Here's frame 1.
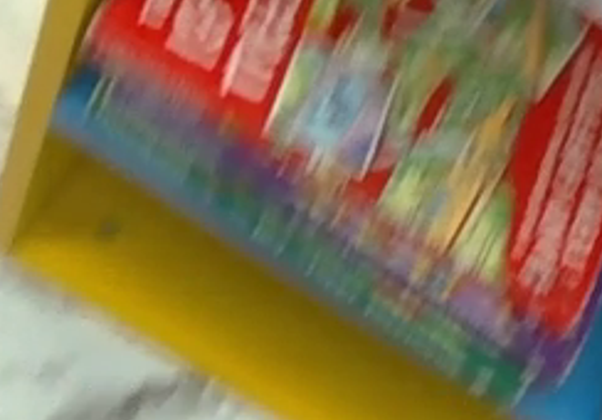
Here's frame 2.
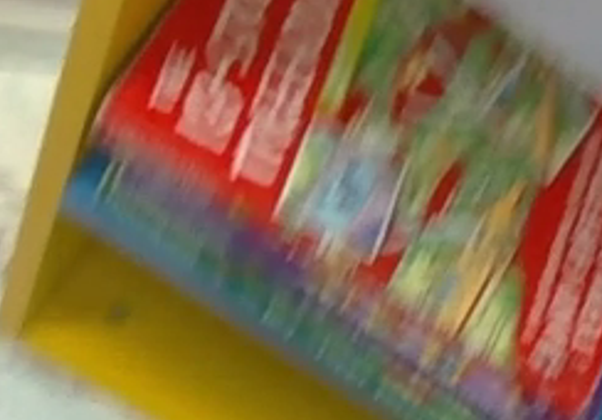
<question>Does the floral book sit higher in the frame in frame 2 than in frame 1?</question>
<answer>No</answer>
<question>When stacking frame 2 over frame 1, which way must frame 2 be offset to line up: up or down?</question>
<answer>Up</answer>
